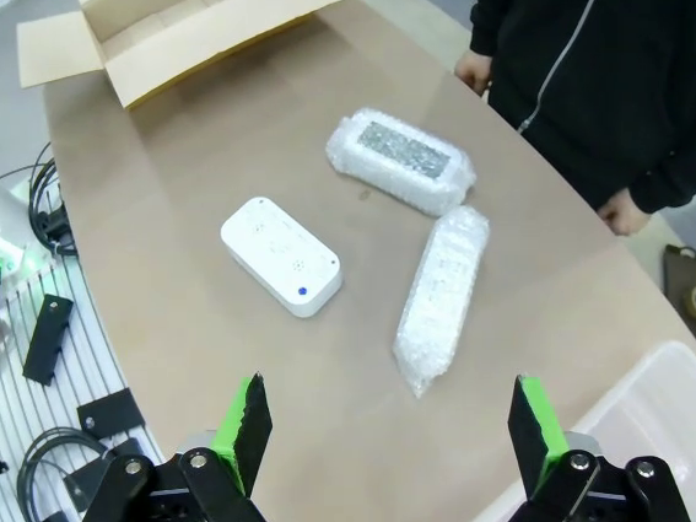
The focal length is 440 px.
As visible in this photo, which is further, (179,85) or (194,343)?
(179,85)

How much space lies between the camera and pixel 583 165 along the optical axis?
0.60 m

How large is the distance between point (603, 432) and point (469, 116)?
0.45m

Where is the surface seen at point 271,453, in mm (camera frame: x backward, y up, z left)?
(-423, -196, 79)

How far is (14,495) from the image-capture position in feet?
1.66

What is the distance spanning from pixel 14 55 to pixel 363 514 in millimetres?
3340

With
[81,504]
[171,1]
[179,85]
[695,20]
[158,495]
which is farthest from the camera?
[171,1]

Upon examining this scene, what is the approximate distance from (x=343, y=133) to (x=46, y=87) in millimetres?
625

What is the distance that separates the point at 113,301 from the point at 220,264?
146 millimetres

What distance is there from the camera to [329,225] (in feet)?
1.73

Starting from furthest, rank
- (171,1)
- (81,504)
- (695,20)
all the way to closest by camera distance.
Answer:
(171,1) > (81,504) > (695,20)

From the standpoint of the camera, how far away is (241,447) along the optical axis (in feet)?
0.35

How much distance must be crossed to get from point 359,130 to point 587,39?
0.33 meters

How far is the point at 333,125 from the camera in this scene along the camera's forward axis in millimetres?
591

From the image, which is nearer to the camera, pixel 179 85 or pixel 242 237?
pixel 242 237

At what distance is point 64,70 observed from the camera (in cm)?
51.0

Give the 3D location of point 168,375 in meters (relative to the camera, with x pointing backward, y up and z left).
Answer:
(-0.458, -0.126, 0.199)

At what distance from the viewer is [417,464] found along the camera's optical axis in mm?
414

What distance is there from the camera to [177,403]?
445mm

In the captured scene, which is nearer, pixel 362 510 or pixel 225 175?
pixel 362 510

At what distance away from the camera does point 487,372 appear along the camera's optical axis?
17.70 inches

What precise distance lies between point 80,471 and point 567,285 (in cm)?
72.0

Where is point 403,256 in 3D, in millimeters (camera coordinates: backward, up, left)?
(-508, 6, -63)
